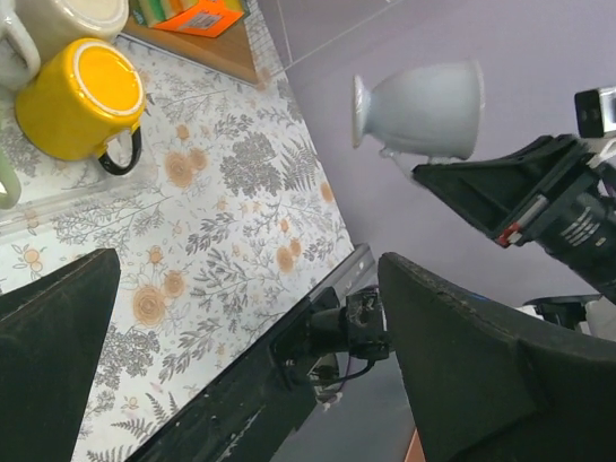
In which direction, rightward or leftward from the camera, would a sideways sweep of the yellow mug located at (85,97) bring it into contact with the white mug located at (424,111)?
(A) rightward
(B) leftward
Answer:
A
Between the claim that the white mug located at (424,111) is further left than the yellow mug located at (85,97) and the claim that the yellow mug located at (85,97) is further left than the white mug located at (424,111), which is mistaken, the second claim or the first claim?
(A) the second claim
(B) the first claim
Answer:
B
